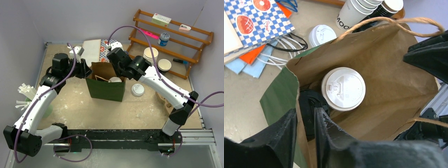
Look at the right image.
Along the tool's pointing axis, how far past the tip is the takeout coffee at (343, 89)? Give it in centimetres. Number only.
11.0
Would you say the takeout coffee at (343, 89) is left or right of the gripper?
right
